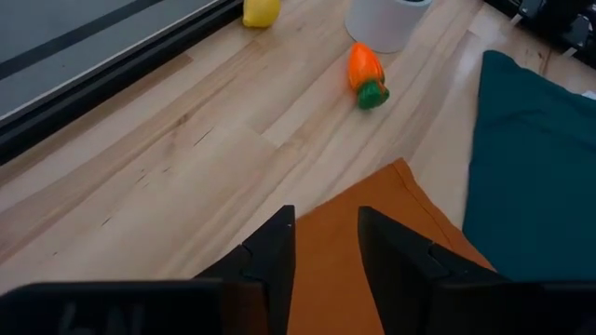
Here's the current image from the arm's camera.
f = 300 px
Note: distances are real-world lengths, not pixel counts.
Going straight from the spot at pixel [109, 128] to the spot at pixel [146, 107] covers 1.5 in.
distance from the spot at pixel [316, 285] to the spot at pixel [142, 200] is roughly 6.3 in
A straight line from the spot at pixel [80, 196] to the spot at pixel [453, 142] would be 15.4 in long.
Of the spot at pixel [316, 285] and the spot at pixel [547, 17], the one farther from the camera is the spot at pixel [547, 17].
The camera sees the spot at pixel [146, 107] at a depth of 11.6 in.
The distance from the camera to the spot at pixel [142, 200] is 10.0 in.
